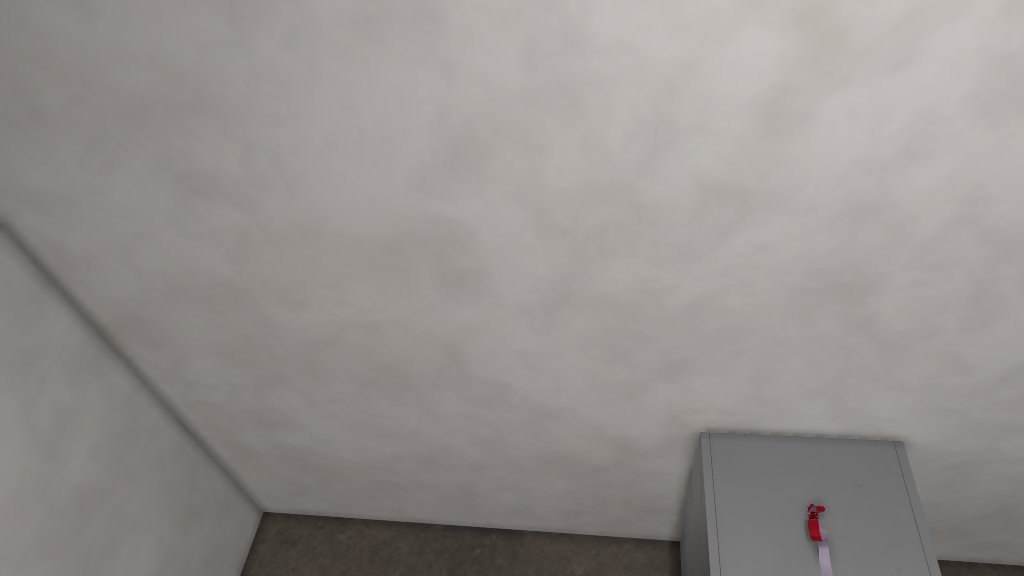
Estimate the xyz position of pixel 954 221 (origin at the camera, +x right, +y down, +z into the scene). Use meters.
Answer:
(0.727, -0.109, 1.121)

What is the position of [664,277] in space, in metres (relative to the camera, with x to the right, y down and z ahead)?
(0.291, -0.020, 1.302)

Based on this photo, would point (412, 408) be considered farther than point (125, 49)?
Yes

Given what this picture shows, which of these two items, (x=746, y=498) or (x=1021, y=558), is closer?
(x=746, y=498)

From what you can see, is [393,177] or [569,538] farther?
[569,538]

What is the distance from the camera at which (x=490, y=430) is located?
1825mm

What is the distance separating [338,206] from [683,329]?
73.1 centimetres

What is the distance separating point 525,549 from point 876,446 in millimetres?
1154

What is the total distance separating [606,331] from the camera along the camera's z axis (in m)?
1.447

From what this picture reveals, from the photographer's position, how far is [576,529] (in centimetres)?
225.6

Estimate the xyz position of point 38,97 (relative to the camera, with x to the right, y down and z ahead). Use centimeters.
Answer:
(-79.8, -32.1, 115.0)

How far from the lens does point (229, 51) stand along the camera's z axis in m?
1.039

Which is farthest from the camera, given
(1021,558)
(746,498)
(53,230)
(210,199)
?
(1021,558)

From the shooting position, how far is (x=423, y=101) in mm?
1066

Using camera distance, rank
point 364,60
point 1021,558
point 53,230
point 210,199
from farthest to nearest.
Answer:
point 1021,558, point 53,230, point 210,199, point 364,60

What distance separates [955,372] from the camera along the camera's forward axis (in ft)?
4.639

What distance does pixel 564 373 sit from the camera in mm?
1583

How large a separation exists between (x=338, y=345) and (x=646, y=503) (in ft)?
3.466

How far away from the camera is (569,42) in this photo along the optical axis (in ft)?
3.162

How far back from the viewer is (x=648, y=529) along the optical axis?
2.189 meters

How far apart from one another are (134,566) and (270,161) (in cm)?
128.0

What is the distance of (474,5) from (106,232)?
941 millimetres

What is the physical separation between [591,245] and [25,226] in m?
1.162
